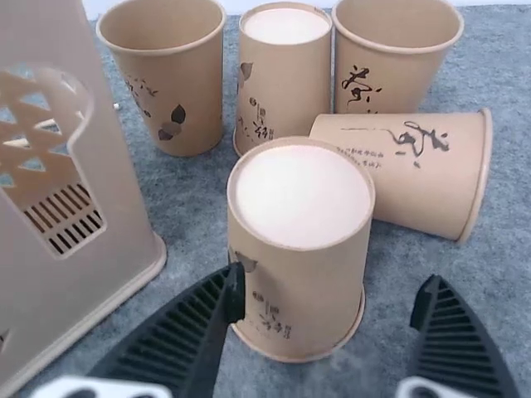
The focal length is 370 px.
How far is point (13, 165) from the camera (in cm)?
22.5
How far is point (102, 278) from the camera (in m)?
0.180
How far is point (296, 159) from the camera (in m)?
0.150
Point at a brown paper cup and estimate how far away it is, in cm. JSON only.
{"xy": [373, 70], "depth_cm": 20.8}
